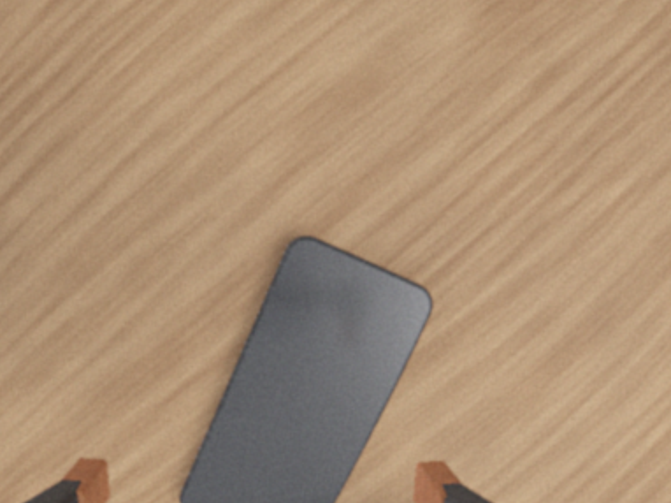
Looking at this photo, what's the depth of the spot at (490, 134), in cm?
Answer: 26.8 cm.
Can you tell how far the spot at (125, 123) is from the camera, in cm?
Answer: 25.1 cm.
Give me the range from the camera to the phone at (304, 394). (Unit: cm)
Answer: 26.0 cm.
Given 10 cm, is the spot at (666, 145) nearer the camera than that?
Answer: No.
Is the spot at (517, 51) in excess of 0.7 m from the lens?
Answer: No.
